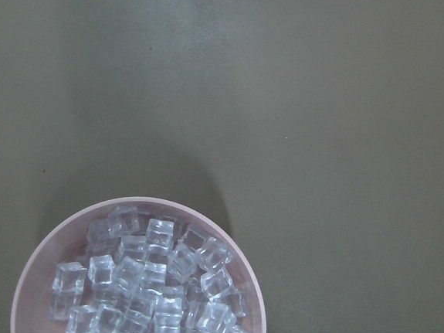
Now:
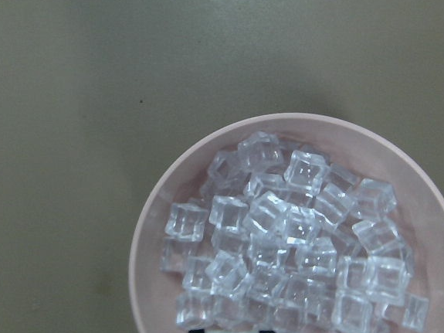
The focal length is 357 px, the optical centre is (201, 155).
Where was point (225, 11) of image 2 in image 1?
[113, 95]
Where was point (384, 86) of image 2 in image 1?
[242, 155]
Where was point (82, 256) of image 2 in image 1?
out of view
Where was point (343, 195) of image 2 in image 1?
[191, 253]
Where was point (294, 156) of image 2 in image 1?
[151, 224]
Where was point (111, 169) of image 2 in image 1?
[19, 229]
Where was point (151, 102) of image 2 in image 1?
[53, 171]
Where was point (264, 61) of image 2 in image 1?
[146, 135]
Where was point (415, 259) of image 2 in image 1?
[245, 303]
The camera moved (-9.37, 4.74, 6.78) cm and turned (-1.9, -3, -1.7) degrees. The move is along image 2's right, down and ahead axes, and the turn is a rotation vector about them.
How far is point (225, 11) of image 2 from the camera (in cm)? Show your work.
Match in image 1: (113, 95)
Lens distortion: small
Corrected for the turn = (113, 95) rotated by (1.9, 3, 1.7) degrees = (134, 81)
Parallax in x = 134 - 225 = -91 px
Pixels from centre = 134 - 201 = -67 px
Depth = (focal length · move right - pixels from centre · move ahead) / parallax = (357 · (-9.37) - (-67) · 6.78) / (-91) = (-3345.09 - (-454.26)) / (-91) = -2890.83 / (-91) = 31.8 cm
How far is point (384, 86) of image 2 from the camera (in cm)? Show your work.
Match in image 1: (242, 155)
Lens distortion: small
Corrected for the turn = (242, 155) rotated by (1.9, 3, 1.7) degrees = (261, 145)
Parallax in x = 261 - 384 = -123 px
Pixels from centre = 261 - 201 = 60 px
Depth = (focal length · move right - pixels from centre · move ahead) / parallax = (357 · (-9.37) - 60 · 6.78) / (-123) = (-3345.09 - 406.8) / (-123) = -3751.89 / (-123) = 30.5 cm
